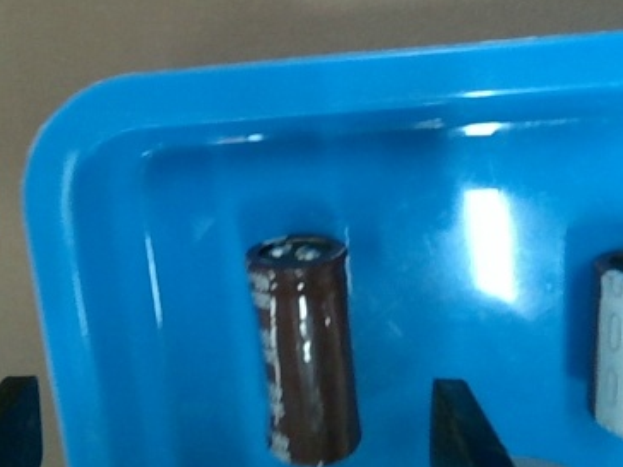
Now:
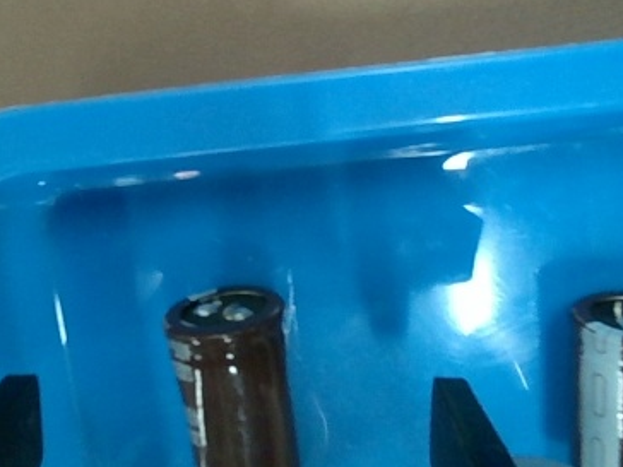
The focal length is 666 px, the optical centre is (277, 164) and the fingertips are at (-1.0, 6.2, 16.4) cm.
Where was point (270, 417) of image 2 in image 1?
[331, 344]
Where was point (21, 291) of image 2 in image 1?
[123, 230]
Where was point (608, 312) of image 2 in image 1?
out of view
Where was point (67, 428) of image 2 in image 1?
[152, 349]
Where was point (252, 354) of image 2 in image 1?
[318, 289]
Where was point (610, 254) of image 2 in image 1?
out of view
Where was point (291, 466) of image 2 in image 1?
[347, 384]
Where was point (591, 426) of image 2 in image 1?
[606, 360]
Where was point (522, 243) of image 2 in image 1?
[552, 204]
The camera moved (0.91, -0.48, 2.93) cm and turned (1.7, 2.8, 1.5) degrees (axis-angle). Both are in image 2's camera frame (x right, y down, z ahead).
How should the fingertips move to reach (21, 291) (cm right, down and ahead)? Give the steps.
In image 1: (123, 230)
Lens distortion: small
Without the rotation = (123, 230) rotated by (-1.7, -2.8, -1.5) degrees = (90, 255)
Shift in x = 90 - 21 = 69 px
Pixels from centre = 90 - 277 = -187 px
Depth = (focal length * move right - pixels from centre * move ahead) / shift = (666 * 0.91 - (-187) * 2.93) / 69 = (606.06 - (-547.91)) / 69 = 1153.97 / 69 = 16.7 cm
Right of the camera = (x - centre x) * depth / focal length = (21 - 277) * 16.7 / 666 = -6.4 cm
Down from the camera = (y - centre y) * depth / focal length = (291 - 164) * 16.7 / 666 = 3.2 cm
From the fingertips = (right, down, depth) - fingertips = (-6.4, 3.2, 16.7) - (-1.0, 6.2, 16.4) = (-5.4, -3.0, 0.3) cm
Between the fingers? no
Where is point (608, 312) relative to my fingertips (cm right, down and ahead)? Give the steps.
In image 1: out of view, so can't triangulate
Estimated depth ~ 15.8 cm
Right of the camera = (x - centre x) * depth / focal length = (608 - 277) * 15.8 / 666 = 7.9 cm
Down from the camera = (y - centre y) * depth / focal length = (312 - 164) * 15.8 / 666 = 3.5 cm
From the fingertips = (right, down, depth) - fingertips = (7.9, 3.5, 15.8) - (-1.0, 6.2, 16.4) = (8.9, -2.7, -0.6) cm
Between the fingers? no
